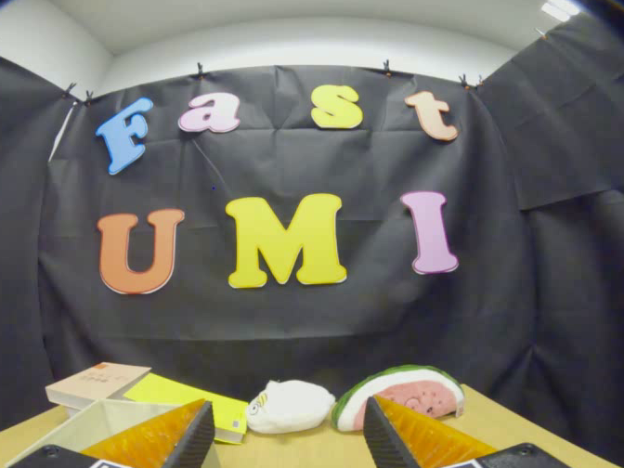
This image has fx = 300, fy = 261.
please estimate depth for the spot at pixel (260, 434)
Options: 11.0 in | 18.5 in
18.5 in
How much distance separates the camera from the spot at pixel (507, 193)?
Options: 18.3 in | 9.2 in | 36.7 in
36.7 in
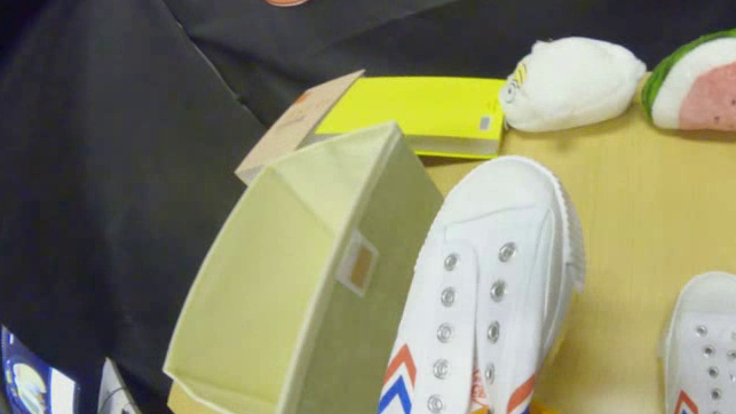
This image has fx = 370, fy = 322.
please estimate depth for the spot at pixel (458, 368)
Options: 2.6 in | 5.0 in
5.0 in
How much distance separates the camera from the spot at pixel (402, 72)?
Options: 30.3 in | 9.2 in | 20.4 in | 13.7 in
30.3 in
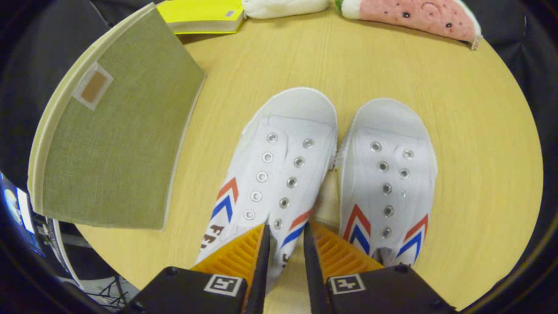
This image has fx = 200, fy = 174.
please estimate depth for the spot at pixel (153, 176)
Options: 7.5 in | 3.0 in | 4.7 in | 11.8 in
7.5 in
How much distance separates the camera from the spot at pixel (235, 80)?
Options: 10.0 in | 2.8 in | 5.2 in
10.0 in
